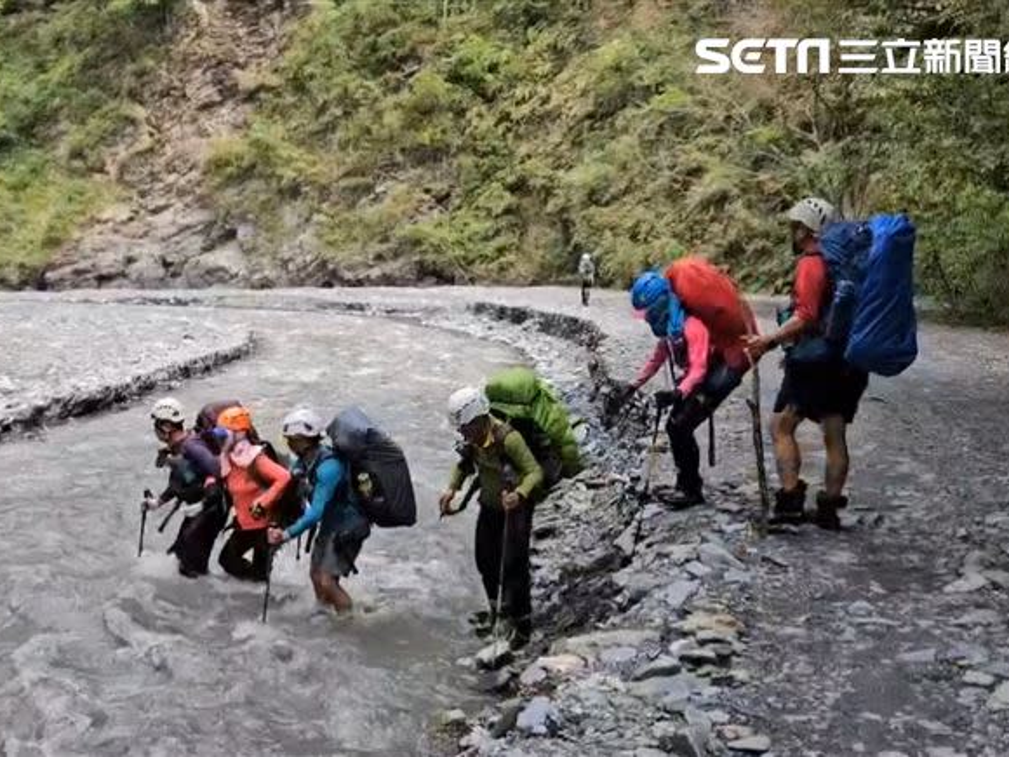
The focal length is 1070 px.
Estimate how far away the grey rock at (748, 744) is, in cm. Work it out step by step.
Edges: (726, 744), (771, 744)
Physical size ≈ 16.4 cm
Size in pixels = 771 − 726 = 45 px
Depth = focal length × physical size / size in pixels = 1070 × 16.4 / 45 = 390.0 cm
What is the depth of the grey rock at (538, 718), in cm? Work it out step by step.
Edges: (515, 722), (561, 722)
Physical size ≈ 18.4 cm
Size in pixels = 561 − 515 = 46 px
Depth = focal length × physical size / size in pixels = 1070 × 18.4 / 46 = 428.0 cm
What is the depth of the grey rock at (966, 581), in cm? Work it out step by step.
Edges: (944, 592), (985, 576)
Physical size ≈ 22.5 cm
Size in pixels = √((985 − 944)² + (592 − 576)²) = 44 px
Depth = focal length × physical size / size in pixels = 1070 × 22.5 / 44 = 547.2 cm
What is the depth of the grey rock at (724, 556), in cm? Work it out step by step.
Edges: (699, 545), (745, 568)
Physical size ≈ 28.4 cm
Size in pixels = √((745 − 699)² + (568 − 545)²) = 51 px
Depth = focal length × physical size / size in pixels = 1070 × 28.4 / 51 = 595.8 cm
